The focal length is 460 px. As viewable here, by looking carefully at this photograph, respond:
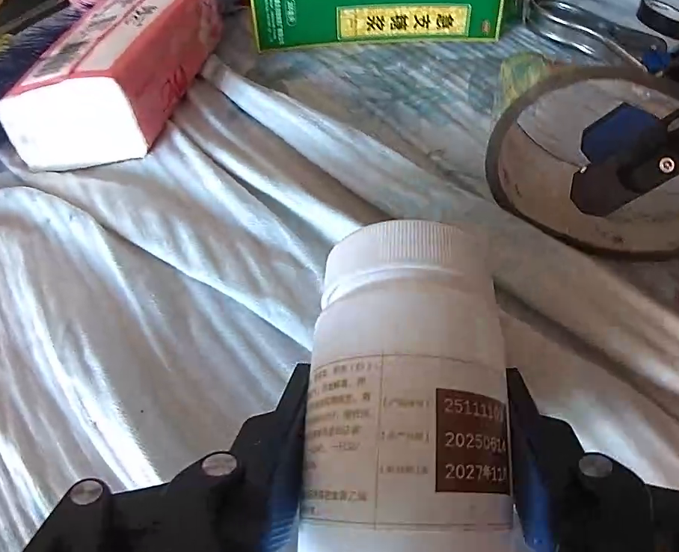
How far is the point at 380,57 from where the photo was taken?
24.9 centimetres

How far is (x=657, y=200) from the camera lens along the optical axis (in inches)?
5.68

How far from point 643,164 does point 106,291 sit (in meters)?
0.196

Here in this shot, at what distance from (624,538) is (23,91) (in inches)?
10.34

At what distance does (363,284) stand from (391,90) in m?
0.162

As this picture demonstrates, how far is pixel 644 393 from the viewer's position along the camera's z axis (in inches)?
4.74

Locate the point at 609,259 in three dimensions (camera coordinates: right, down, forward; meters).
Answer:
(0.104, -0.006, 0.156)

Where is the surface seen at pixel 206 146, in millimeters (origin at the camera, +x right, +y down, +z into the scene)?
(-62, -58, 199)

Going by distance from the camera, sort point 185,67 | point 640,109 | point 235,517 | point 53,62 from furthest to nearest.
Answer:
1. point 185,67
2. point 53,62
3. point 640,109
4. point 235,517

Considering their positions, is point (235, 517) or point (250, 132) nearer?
point (235, 517)

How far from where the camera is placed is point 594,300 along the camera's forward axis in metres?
0.135

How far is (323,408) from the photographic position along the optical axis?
9.2 centimetres

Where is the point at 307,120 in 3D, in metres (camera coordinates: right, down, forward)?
(-0.015, -0.069, 0.198)

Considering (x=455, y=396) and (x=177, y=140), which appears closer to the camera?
(x=455, y=396)

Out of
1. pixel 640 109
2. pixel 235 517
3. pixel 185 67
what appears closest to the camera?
pixel 235 517

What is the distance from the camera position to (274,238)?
17.0 centimetres

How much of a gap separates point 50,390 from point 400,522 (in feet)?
0.448

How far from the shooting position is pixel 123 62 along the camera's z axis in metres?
0.172

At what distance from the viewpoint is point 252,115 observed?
213mm

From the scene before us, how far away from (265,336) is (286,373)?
15 mm

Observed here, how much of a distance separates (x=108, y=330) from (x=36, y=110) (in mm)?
118

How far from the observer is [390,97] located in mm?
225

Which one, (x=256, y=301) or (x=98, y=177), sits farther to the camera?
(x=98, y=177)
